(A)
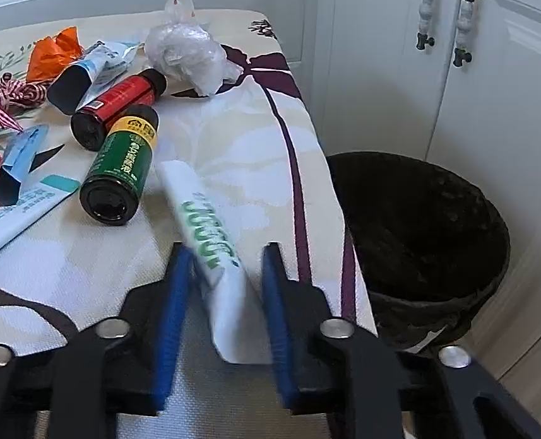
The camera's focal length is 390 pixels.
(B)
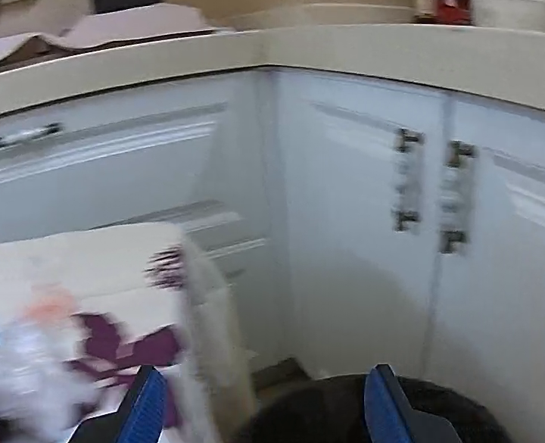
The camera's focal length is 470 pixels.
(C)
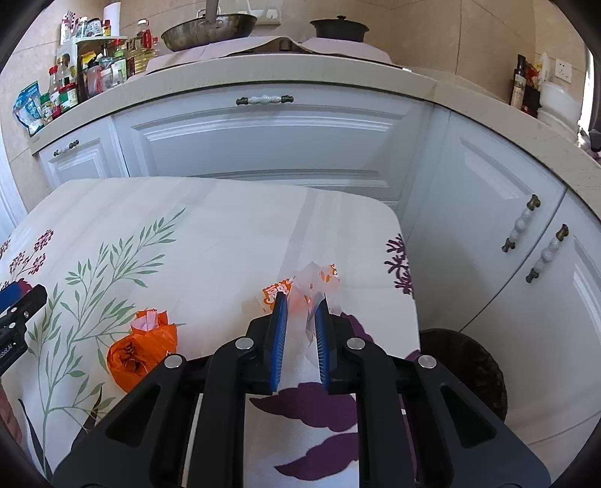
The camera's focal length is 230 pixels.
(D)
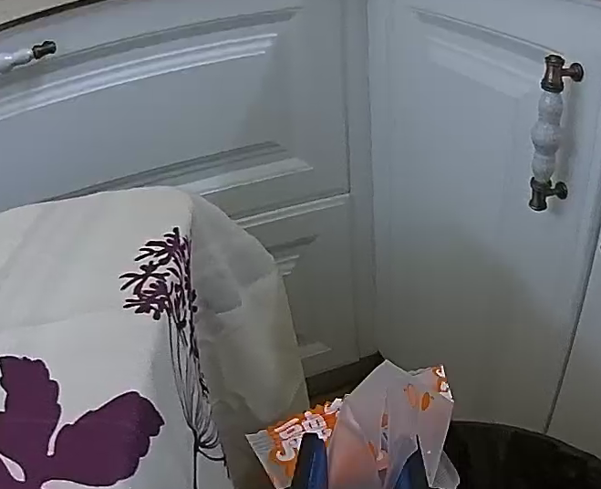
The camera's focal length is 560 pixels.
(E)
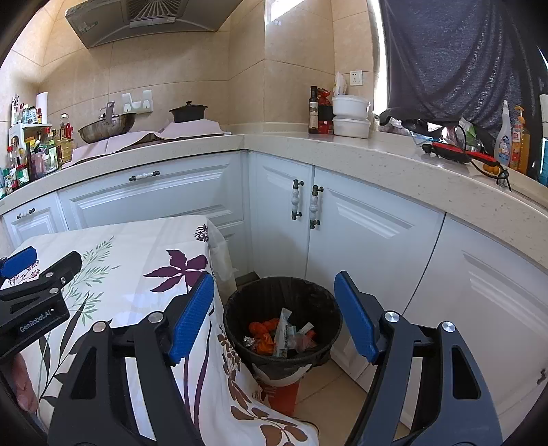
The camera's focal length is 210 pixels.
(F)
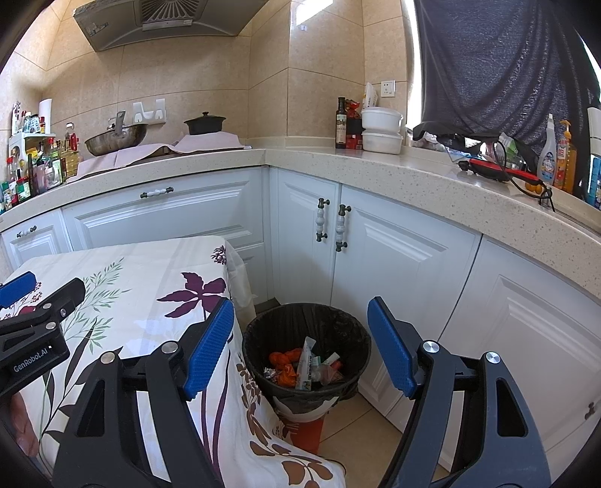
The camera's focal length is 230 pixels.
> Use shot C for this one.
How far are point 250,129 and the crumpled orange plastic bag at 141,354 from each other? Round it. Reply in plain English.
Estimated: 48 cm.
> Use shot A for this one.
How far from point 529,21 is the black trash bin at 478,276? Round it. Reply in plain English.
They're about 31 cm apart.
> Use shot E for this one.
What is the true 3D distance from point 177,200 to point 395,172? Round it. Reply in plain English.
Approximately 73 cm.
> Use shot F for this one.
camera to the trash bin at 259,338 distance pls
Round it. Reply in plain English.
Roughly 51 cm.
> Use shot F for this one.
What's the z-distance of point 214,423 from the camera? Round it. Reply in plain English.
15 cm, roughly.
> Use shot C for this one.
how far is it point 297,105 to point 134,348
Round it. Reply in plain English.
It comes to 50 cm.
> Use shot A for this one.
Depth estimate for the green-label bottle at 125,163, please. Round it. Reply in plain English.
Looks like 14 cm.
